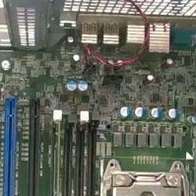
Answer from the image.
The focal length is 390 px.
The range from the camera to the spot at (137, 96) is 0.345 meters.
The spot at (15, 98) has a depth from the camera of 0.327 meters.
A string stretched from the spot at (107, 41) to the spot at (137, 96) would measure 0.054 meters.
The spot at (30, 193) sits 0.313 meters from the camera.
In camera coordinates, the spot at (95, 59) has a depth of 0.343 meters.
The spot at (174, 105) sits 0.349 meters from the camera.
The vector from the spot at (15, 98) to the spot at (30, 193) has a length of 0.082 meters.
